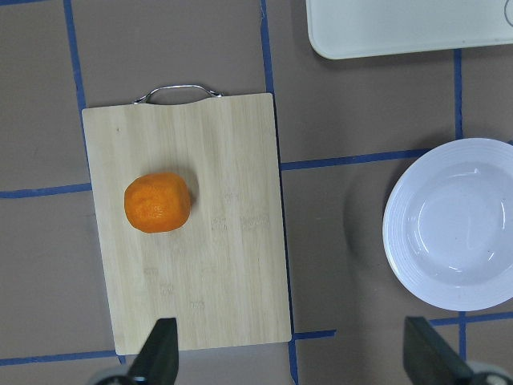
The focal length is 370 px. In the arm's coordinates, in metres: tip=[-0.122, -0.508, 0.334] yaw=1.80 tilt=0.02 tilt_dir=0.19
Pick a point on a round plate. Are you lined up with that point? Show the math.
Round plate: at (447, 220)
Where the gripper would land: (268, 205)
Gap right in the picture ≈ 0.241 m
Gap up in the picture ≈ -0.025 m
Picture right, in the arm's axes = (cos(yaw), sin(yaw)) = (cos(1.80), sin(1.80)) = (-0.227, 0.974)
Picture up, in the arm's axes = (-sin(yaw), cos(yaw)) = (-0.974, -0.227)
Move = gap right · picture right + gap up · picture up = 0.241 · (-0.227, 0.974) + (-0.025) · (-0.974, -0.227) = (-0.030, 0.240) m
Goal = tip + move = (-0.122, -0.508) + (-0.030, 0.240) = (-0.152, -0.268) m
Distance to move = √((-0.030)² + 0.240²) = 0.242 m
Lined up (within 0.02 m)? 0.242 ≥ 0.02, so no
